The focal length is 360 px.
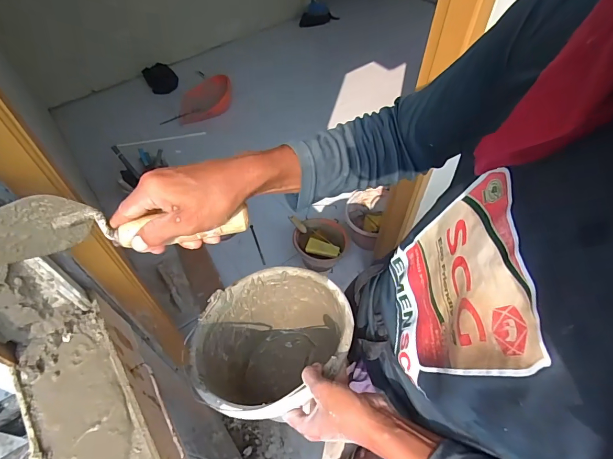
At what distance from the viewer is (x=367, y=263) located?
1.724 meters

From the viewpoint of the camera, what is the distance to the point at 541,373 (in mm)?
215

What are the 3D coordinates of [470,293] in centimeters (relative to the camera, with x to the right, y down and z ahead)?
(11.9, 4.7, 27.3)

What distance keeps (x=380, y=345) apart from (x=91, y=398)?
0.360 m

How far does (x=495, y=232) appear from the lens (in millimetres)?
252

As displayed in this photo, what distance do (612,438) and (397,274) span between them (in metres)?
0.268

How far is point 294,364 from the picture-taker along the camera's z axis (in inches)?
25.64

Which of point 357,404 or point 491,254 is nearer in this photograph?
point 491,254

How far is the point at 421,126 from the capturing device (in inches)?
14.96

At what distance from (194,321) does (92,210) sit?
4.272ft

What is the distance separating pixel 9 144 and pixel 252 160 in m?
0.251

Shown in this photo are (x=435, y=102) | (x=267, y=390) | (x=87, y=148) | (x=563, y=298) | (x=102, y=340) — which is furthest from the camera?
(x=87, y=148)

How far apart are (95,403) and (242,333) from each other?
28.8cm

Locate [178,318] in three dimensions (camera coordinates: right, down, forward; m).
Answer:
(-0.555, 0.384, 1.536)

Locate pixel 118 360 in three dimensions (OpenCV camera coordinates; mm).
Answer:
(-238, 166, 445)

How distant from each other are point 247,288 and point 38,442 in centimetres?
35.7

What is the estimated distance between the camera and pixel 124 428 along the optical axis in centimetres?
39.5

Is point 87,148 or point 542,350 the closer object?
point 542,350

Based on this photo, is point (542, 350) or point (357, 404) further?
point (357, 404)

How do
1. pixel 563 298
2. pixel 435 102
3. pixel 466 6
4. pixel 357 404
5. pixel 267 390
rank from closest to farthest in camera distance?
pixel 563 298, pixel 435 102, pixel 357 404, pixel 267 390, pixel 466 6

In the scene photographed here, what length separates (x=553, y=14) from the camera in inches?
9.57

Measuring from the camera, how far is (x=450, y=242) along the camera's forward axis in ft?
1.017

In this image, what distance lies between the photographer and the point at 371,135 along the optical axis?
0.419m
